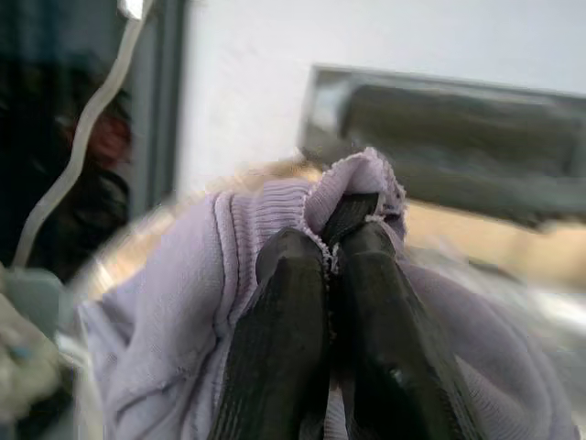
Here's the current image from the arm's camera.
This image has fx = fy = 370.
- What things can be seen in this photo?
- A purplish ribbed fabric item, black gripper fingers, a pale hanging cord, a white wall and a blurry dark grey object are in view.
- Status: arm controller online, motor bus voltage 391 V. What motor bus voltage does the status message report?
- The status message reports a motor bus voltage of 391 V.
- The spot at <211, 240> is how far from the camera? Tell me briefly.
- Close to 9.6 cm.
- Could you check which is nearer to the camera, the spot at <350, 109> or the spot at <311, 241>? Tell me briefly.
- The spot at <311, 241>, by the look of it.
- Estimate the camera's range to the lilac cloth at pixel <183, 312>. Tell me briefly.
- About 9.4 cm.
- Need depth of the spot at <365, 91> from the camera. Tell me briefly.
- Estimated at 51.9 cm.
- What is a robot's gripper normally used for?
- Grasping and holding objects.
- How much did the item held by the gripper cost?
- Can't tell from the photo.
